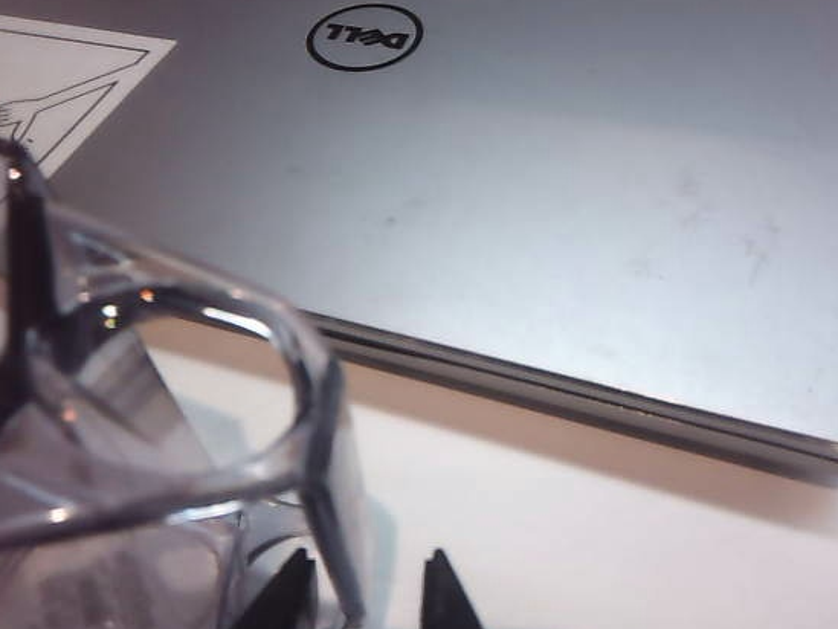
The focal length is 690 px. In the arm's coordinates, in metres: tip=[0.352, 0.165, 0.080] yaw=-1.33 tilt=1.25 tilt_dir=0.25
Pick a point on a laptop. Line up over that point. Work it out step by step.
Laptop: pixel (560, 177)
Going straight down, the gripper lands: below the image
Gap right in the image ≈ 0.039 m
Gap up in the image ≈ 0.118 m
Image right, in the arm's axes = (cos(yaw), sin(yaw)) = (cos(-1.33), sin(-1.33)) = (0.238, -0.971)
Image up, in the arm's axes = (-sin(yaw), cos(yaw)) = (0.971, 0.238)
Move = gap right · image right + gap up · image up = 0.039 · (0.238, -0.971) + 0.118 · (0.971, 0.238) = (0.124, -0.010) m
Target = tip + move = (0.352, 0.165) + (0.124, -0.010) = (0.476, 0.155) m
Distance to move = √(0.124² + (-0.010)²) = 0.124 m
Lined up to begin with (within 0.02 m)? 0.124 ≥ 0.02, so no
